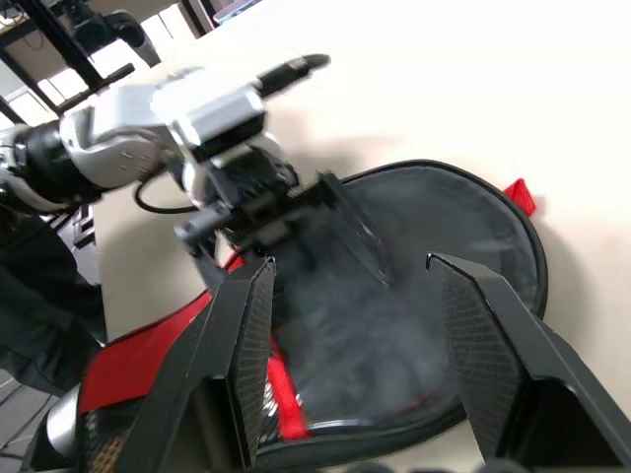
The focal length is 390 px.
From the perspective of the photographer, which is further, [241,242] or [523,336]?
[241,242]

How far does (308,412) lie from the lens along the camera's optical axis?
18.0cm

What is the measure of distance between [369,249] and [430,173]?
0.075 m

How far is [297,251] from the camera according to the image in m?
0.235

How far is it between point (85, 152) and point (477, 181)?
25.3cm

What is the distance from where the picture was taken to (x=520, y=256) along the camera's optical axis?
19.5 centimetres

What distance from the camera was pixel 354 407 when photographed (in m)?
0.176

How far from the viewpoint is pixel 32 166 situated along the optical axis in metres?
0.266

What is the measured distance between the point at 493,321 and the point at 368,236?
5.80 inches

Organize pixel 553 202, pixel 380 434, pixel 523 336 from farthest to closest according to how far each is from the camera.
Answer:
1. pixel 553 202
2. pixel 380 434
3. pixel 523 336

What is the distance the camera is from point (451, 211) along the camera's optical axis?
230 mm

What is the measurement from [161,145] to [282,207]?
0.341 ft

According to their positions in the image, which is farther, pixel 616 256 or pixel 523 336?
pixel 616 256

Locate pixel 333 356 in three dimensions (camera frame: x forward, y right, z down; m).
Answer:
(0.195, 0.011, 0.060)

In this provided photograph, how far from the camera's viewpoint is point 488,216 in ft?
0.717

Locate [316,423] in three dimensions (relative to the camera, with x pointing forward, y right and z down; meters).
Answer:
(0.175, 0.003, 0.084)

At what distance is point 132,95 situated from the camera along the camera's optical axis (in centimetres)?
25.4

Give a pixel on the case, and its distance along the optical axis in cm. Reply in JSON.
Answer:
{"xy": [455, 236], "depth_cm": 21.8}
